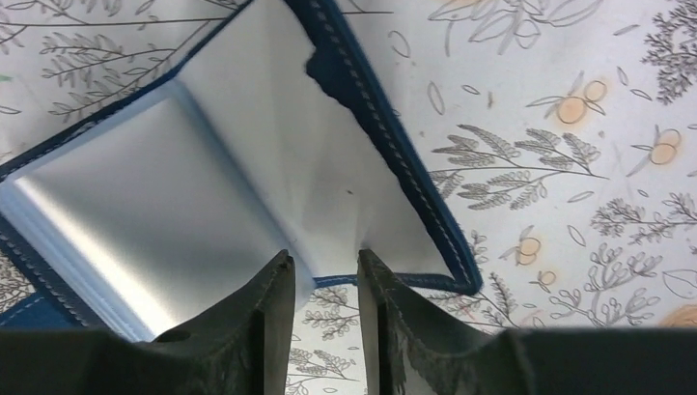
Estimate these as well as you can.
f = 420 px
What's the z-distance of point (x=27, y=148) from the camera? (Unit: inches) -> 5.9
What's the z-distance of point (x=608, y=324) from the camera? (Unit: inches) -> 8.2
What's the z-distance of point (x=178, y=208) from the camera? (Unit: inches) -> 5.8
What's the z-distance of point (x=467, y=104) from the camera? (Unit: inches) -> 6.5
What's the z-distance of point (x=508, y=66) from the camera? (Unit: inches) -> 6.3
